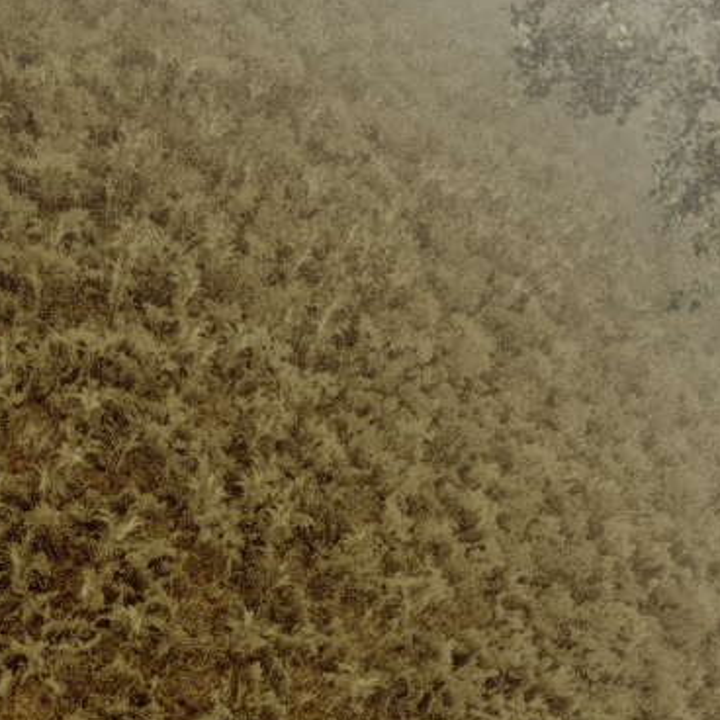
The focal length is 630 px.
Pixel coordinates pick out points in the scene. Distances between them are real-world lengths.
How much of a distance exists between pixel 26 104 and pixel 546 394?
798cm

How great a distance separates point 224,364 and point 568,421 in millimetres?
5170

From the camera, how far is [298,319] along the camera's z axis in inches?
314

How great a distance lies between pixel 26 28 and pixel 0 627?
7.91 metres

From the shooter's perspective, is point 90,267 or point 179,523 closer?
point 179,523

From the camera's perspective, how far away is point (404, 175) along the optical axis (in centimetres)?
1196

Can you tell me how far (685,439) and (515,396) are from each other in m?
3.79

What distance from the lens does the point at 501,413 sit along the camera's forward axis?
8.74m

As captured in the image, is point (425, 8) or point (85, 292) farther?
point (425, 8)

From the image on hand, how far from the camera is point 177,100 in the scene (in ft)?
33.5

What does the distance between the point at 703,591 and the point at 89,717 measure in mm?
7498

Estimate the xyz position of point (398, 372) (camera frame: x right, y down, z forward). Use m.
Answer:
(0.47, 0.21, 7.91)

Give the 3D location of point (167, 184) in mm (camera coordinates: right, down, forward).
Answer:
(-2458, -2139, 8414)

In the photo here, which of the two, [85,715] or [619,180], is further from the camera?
[619,180]

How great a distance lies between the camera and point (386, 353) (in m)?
8.44

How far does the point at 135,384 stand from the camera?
6140mm

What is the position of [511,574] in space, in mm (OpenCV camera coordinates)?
(1708, 2437, 6771)

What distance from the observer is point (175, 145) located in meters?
8.99

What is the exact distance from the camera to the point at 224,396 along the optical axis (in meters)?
7.04

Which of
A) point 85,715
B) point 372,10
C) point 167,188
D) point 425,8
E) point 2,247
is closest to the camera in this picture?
point 85,715

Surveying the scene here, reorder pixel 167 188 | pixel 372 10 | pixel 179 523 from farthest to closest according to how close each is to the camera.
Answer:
pixel 372 10, pixel 167 188, pixel 179 523

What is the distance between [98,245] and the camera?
7233mm

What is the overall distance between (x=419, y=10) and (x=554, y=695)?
55.0 ft
